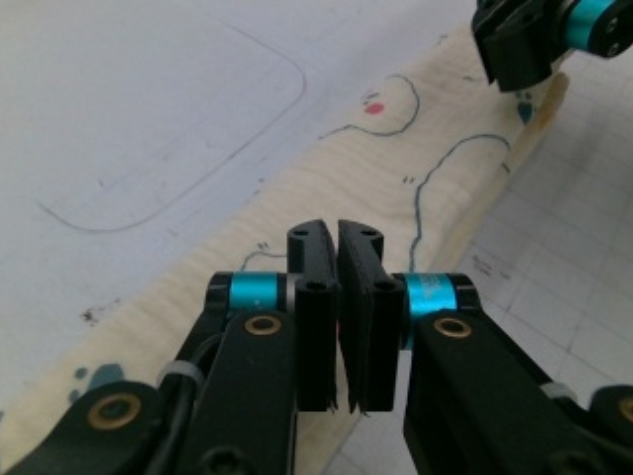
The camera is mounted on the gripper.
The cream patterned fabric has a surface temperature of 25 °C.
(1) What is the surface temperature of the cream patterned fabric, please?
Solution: It is 25 °C.
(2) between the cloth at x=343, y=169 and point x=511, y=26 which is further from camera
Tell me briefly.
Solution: The cloth at x=343, y=169 is the more distant one.
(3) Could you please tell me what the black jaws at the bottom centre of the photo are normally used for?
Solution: They are normally used for gripping and holding objects.
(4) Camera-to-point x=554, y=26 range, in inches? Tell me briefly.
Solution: Point x=554, y=26 sits about 5.2 inches away.
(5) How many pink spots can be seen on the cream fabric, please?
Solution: There is one pink spot on the cream fabric.
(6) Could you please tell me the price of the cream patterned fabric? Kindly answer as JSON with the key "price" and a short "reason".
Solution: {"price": null, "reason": "The price of the fabric can't be told from the photo."}
